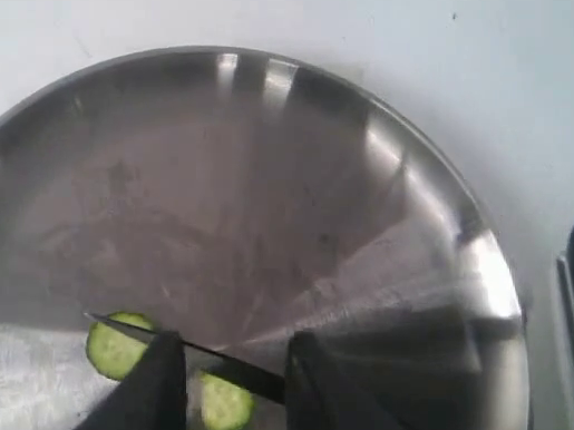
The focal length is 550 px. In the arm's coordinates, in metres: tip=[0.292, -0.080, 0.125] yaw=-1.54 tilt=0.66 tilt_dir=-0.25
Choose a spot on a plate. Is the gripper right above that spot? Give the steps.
Plate: pixel (211, 184)
Going straight down, the gripper lands at: (178, 374)
Offset right in the picture ≈ 0.013 m
Offset up in the picture ≈ 0.083 m
Picture right, in the arm's axes = (cos(yaw), sin(yaw)) = (cos(-1.54), sin(-1.54)) = (0.031, -1.000)
Picture up, in the arm's axes = (-sin(yaw), cos(yaw)) = (1.000, 0.031)
Move = offset right · picture right + offset up · picture up = 0.013 · (0.031, -1.000) + 0.083 · (1.000, 0.031) = (0.083, -0.010) m
New position = tip + move = (0.292, -0.080) + (0.083, -0.010) = (0.375, -0.090) m
Distance to move = √(0.083² + (-0.010)²) = 0.084 m
Lined up (within 0.02 m)? 0.084 ≥ 0.02, so no
